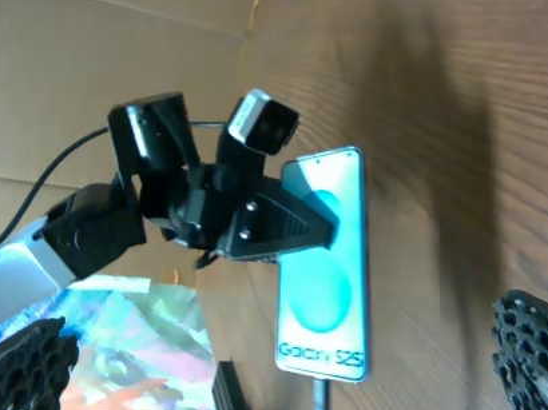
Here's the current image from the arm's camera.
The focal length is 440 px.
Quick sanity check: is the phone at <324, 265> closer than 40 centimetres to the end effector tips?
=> Yes
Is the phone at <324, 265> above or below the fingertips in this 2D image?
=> Above
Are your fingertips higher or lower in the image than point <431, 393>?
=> Higher
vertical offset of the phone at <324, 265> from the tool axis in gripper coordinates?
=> Down 9.1 centimetres
